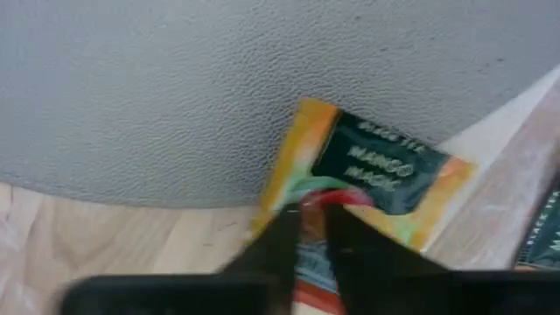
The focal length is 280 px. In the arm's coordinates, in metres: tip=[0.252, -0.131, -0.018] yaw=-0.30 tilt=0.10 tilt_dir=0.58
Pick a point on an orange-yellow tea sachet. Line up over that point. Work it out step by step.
Orange-yellow tea sachet: at (376, 166)
Spot straight below the gripper: (308, 209)
Gap right in the image: about 0.018 m
Gap up in the image: about 0.022 m
Image right, in the arm's axes = (cos(yaw), sin(yaw)) = (cos(-0.30), sin(-0.30)) = (0.955, -0.296)
Image up, in the arm's axes = (-sin(yaw), cos(yaw)) = (0.296, 0.955)
Move = gap right * image right + gap up * image up = 0.018 * (0.955, -0.296) + 0.022 * (0.296, 0.955) = (0.024, 0.016) m
New position = tip + move = (0.252, -0.131) + (0.024, 0.016) = (0.276, -0.115) m
Distance to move = sqrt(0.024^2 + 0.016^2) = 0.029 m
Lined up to begin with (within 0.02 m)? 0.029 >= 0.02, so no
